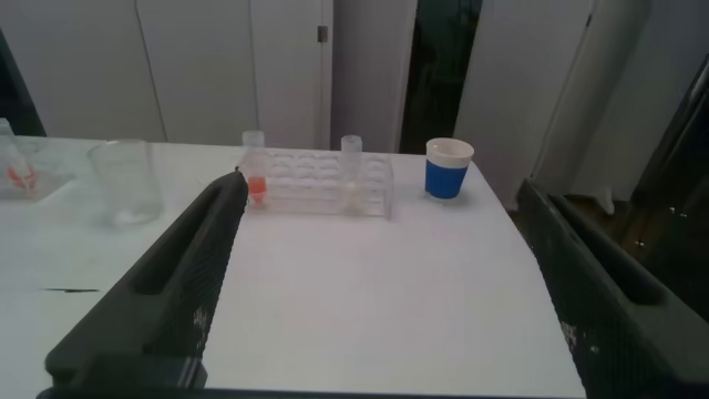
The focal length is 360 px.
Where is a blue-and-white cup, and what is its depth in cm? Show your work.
Position in the image: (449, 151)
Edges: (448, 199), (450, 139)
Size in pixels = √((450 − 448)² + (199 − 139)²) = 60 px
Physical size ≈ 10.1 cm
Depth = focal length × physical size / size in pixels = 360 × 10.1 / 60 = 60.6 cm
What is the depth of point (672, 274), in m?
1.332
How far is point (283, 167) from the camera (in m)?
0.570
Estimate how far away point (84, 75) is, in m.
1.320
